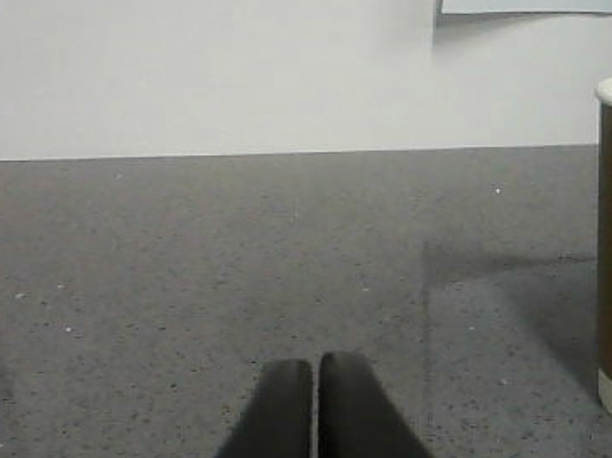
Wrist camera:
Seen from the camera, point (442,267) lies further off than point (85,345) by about 9 cm.
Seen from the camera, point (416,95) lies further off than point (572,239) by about 18 cm.
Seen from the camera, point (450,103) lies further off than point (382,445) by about 62 cm.
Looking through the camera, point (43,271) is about 48 cm away.
